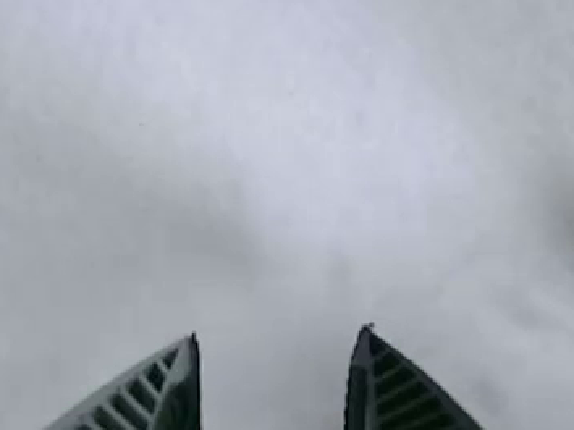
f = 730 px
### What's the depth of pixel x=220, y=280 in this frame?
roughly 159 millimeters

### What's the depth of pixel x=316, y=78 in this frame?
roughly 166 millimeters

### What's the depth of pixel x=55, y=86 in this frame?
roughly 166 millimeters

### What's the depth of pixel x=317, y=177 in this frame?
roughly 164 millimeters

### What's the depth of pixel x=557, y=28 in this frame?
roughly 167 millimeters

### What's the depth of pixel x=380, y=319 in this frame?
roughly 167 millimeters

